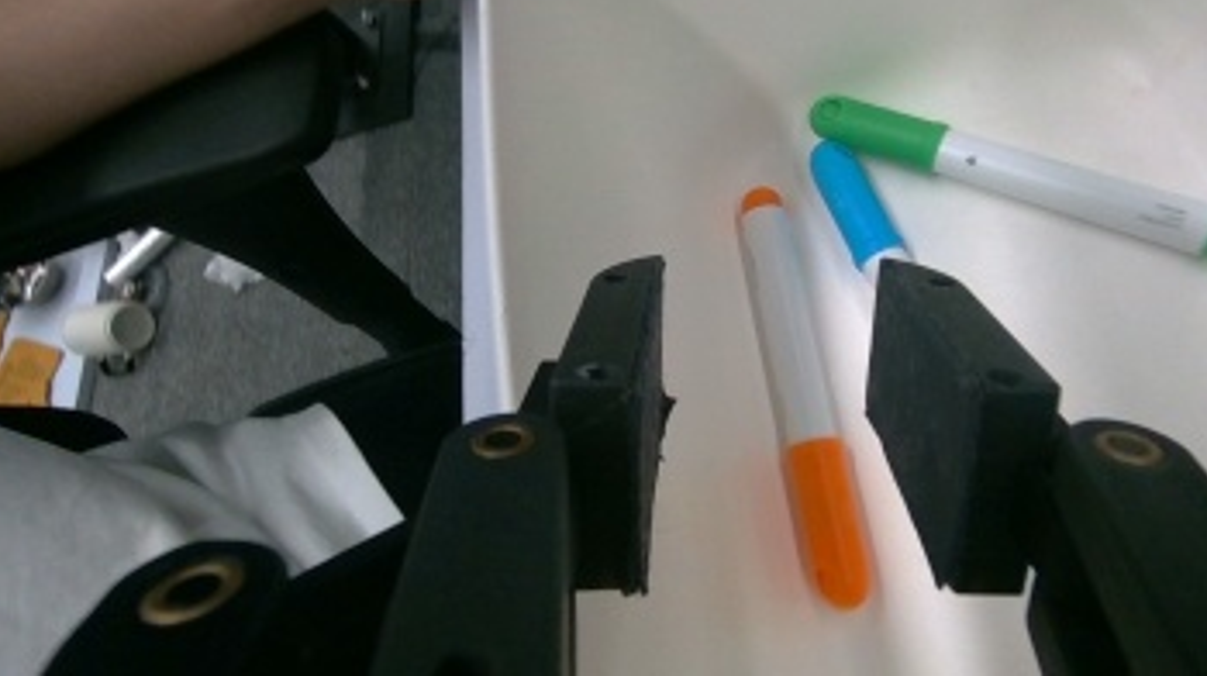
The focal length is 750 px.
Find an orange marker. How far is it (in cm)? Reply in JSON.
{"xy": [805, 412], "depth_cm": 22.4}
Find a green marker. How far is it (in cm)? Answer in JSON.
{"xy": [1025, 177], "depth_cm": 23.4}
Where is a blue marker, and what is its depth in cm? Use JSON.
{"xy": [853, 198], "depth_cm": 24.6}
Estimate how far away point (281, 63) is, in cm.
33.4
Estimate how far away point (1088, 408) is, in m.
0.218
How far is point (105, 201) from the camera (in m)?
0.331
